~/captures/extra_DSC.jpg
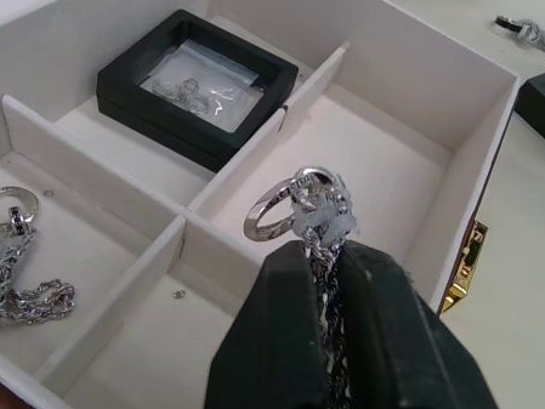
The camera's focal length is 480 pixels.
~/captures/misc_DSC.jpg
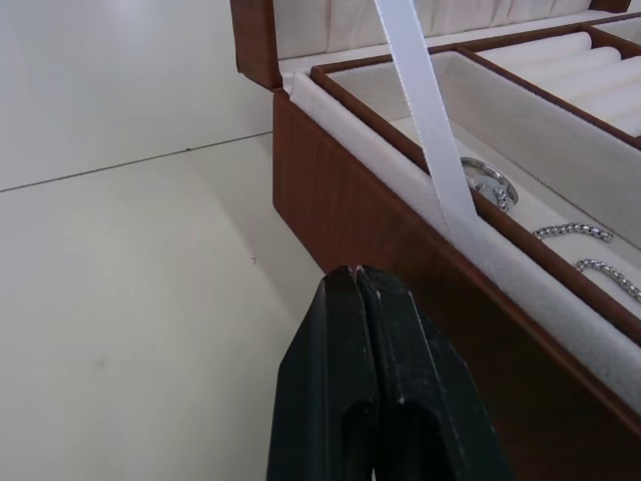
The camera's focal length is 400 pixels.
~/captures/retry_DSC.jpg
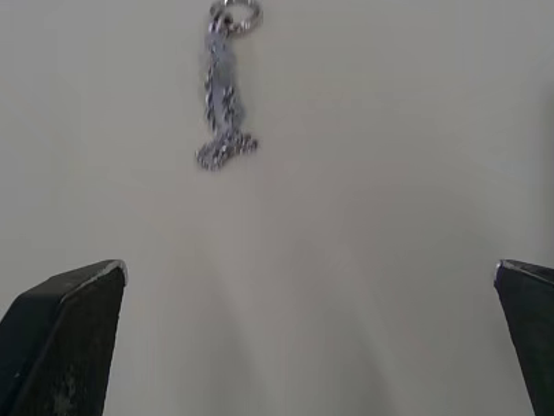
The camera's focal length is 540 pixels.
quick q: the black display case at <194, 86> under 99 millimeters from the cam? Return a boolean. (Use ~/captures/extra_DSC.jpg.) false
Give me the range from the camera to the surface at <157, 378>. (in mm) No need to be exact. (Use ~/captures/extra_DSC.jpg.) 151 millimeters
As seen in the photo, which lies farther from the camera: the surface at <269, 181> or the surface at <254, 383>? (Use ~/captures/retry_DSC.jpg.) the surface at <269, 181>
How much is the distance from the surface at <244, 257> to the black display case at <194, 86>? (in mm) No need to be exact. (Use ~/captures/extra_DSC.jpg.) 99 millimeters
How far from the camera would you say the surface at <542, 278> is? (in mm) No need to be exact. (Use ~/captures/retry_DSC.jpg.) 86 millimeters
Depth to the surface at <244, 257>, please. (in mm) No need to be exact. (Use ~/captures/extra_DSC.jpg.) 155 millimeters
